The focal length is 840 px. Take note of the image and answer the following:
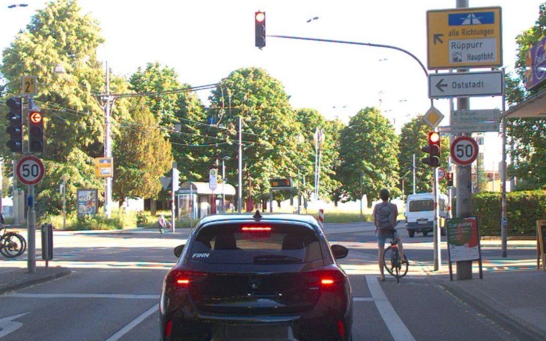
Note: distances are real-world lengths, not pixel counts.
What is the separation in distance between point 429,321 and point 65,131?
51.0 meters

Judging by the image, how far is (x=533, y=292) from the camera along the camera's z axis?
534 inches

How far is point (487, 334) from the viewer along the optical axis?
10074 mm

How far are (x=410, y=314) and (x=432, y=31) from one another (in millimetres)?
7426

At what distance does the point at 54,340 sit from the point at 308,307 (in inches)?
153

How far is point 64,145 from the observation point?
193ft

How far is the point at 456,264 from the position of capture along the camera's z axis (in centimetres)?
2242

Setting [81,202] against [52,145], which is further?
[52,145]

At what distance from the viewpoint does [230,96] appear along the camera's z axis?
74.4m

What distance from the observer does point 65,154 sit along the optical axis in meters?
62.2

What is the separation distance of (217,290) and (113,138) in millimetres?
57139

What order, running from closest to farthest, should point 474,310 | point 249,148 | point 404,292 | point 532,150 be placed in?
point 474,310 → point 404,292 → point 532,150 → point 249,148

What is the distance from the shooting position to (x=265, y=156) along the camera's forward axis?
7675cm

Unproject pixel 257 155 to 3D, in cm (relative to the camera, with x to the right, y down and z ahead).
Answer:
(-141, -131, 7520)

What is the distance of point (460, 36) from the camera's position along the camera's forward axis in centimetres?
1756

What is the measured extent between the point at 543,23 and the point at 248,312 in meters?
17.8

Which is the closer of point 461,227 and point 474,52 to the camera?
point 474,52

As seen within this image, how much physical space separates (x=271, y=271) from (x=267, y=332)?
1.56 feet

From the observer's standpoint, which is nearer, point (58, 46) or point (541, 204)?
point (541, 204)

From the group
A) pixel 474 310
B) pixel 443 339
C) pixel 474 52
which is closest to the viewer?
pixel 443 339

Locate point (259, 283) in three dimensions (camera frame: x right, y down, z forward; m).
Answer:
(-0.11, 0.86, 6.71)

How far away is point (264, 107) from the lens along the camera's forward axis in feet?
247

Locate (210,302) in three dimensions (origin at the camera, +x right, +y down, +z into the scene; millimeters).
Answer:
(-510, 1034, 6916)
